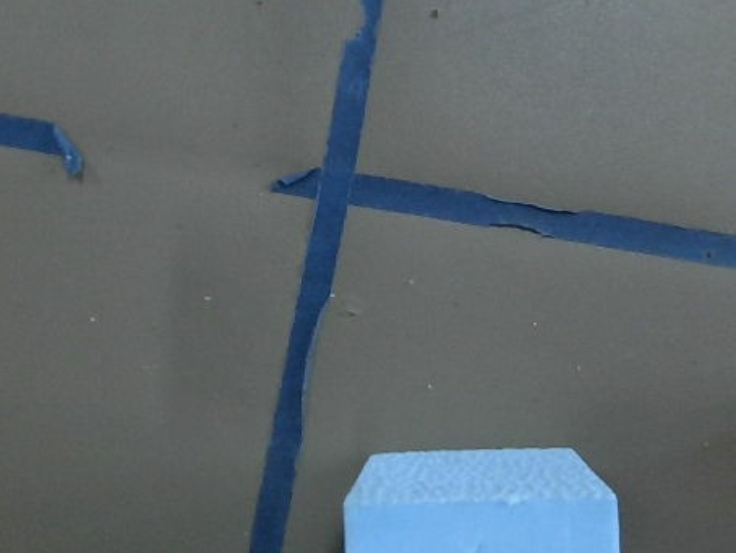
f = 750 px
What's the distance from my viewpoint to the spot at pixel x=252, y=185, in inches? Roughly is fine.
9 inches.
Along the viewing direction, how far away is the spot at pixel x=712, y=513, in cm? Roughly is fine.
21 centimeters.
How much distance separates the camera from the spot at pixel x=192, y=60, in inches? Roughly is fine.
9 inches.
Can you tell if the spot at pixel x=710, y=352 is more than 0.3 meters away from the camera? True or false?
False.
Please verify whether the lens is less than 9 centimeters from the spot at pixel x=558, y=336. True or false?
False.
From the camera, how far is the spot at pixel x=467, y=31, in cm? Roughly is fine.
22 centimeters.
